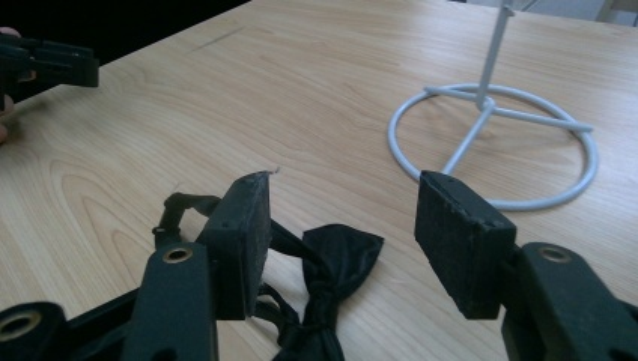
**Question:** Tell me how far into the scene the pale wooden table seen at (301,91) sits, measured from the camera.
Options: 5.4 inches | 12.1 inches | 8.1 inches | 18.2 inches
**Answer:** 12.1 inches

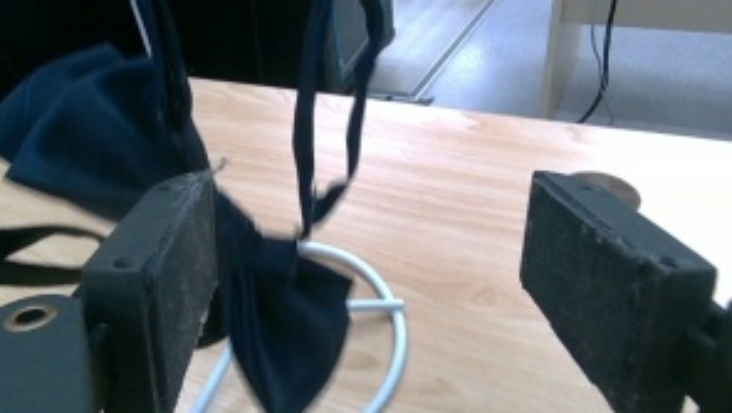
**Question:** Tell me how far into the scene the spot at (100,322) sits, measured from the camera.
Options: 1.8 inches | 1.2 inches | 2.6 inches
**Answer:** 2.6 inches

